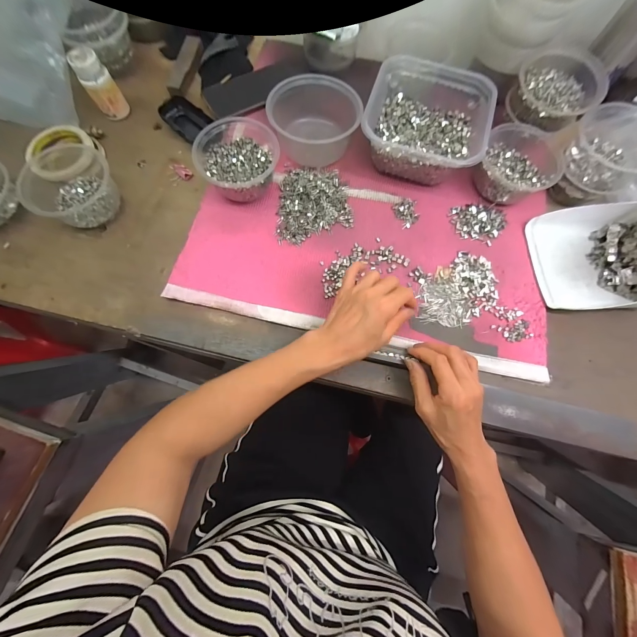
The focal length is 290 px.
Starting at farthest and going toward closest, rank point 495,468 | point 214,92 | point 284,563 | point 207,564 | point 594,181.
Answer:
point 214,92
point 594,181
point 495,468
point 284,563
point 207,564

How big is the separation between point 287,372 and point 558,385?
37.0 cm

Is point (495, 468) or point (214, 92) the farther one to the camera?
point (214, 92)

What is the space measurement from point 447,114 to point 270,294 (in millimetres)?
408

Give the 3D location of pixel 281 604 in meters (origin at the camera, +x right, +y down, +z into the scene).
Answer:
(-0.028, 0.216, 0.218)

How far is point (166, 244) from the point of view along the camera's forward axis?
0.43 metres

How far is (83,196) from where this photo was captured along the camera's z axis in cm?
42.8

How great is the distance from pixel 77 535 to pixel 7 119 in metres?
0.67

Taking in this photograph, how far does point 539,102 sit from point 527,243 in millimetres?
198

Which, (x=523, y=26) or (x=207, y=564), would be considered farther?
(x=523, y=26)

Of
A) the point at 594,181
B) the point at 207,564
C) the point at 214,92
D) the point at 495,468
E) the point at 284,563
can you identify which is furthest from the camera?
the point at 214,92

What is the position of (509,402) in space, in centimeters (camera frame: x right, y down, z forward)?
(24.7, 10.9, 37.2)

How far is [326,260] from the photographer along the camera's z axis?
419 mm

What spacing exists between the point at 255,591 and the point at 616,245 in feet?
1.99

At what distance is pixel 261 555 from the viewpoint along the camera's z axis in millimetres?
245

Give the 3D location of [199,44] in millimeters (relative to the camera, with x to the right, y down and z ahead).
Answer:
(-216, -497, 523)

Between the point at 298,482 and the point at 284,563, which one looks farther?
the point at 298,482

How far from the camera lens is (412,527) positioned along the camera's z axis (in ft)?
1.55

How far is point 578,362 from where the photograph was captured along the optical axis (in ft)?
1.31

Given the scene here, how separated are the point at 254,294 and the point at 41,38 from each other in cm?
48.3

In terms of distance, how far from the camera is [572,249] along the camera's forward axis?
1.417 feet

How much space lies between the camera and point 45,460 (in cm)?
38.7

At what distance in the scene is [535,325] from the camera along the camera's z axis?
0.40m
